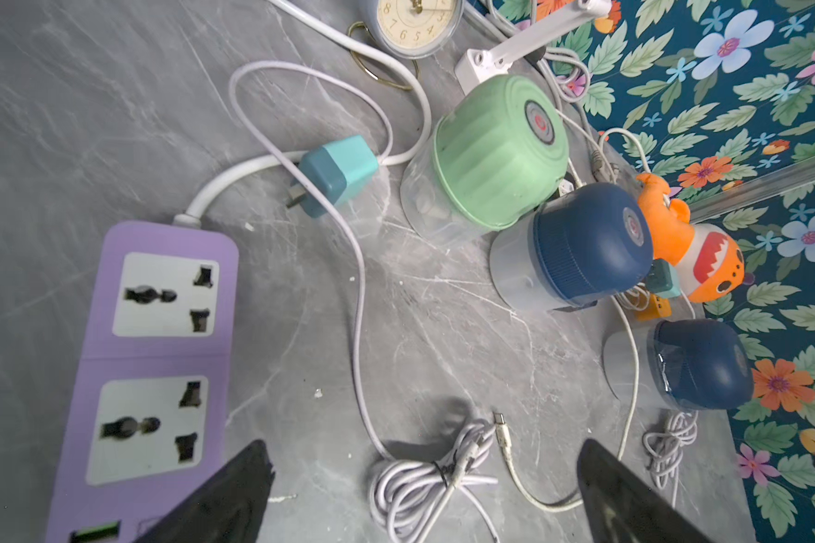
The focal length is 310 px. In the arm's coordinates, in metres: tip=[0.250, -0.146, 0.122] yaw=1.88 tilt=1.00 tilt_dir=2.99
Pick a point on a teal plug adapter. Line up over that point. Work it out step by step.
Teal plug adapter: pixel (340, 166)
Where the gripper would land: (319, 434)
Gap right in the picture ≈ -0.019 m (measured parallel to the ground, though from here the point appears right of the landing spot)
Gap up in the picture ≈ 0.141 m
Picture right, in the arm's axes = (cos(yaw), sin(yaw)) = (cos(1.88), sin(1.88)) = (-0.304, 0.953)
Picture up, in the arm's axes = (-sin(yaw), cos(yaw)) = (-0.953, -0.304)
Move = gap right · picture right + gap up · picture up = -0.019 · (-0.304, 0.953) + 0.141 · (-0.953, -0.304) = (-0.129, -0.061) m
Goal = tip + move = (0.250, -0.146) + (-0.129, -0.061) = (0.121, -0.207) m
Distance to move = √((-0.129)² + (-0.061)²) = 0.143 m
Lined up already (within 0.02 m)? 0.143 ≥ 0.02, so no
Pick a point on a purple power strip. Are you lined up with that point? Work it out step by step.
Purple power strip: pixel (115, 507)
Where the gripper would land: (319, 434)
Gap right in the picture ≈ -0.078 m
Gap up in the picture ≈ -0.018 m
Picture right, in the arm's axes = (cos(yaw), sin(yaw)) = (cos(1.88), sin(1.88)) = (-0.304, 0.953)
Picture up, in the arm's axes = (-sin(yaw), cos(yaw)) = (-0.953, -0.304)
Move = gap right · picture right + gap up · picture up = -0.078 · (-0.304, 0.953) + (-0.018) · (-0.953, -0.304) = (0.041, -0.069) m
Goal = tip + move = (0.250, -0.146) + (0.041, -0.069) = (0.291, -0.215) m
Distance to move = √(0.041² + (-0.069)²) = 0.080 m
Lined up (within 0.02 m)? 0.080 ≥ 0.02, so no
